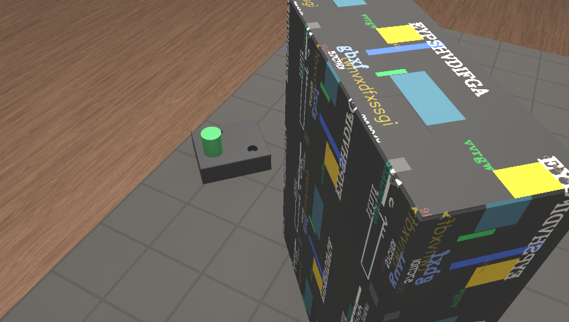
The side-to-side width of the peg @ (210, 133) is 0.7 in.
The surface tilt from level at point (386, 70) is 0°.
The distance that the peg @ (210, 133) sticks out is 0.8 in.
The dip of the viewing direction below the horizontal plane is 44°.
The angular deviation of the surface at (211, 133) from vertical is 90°.
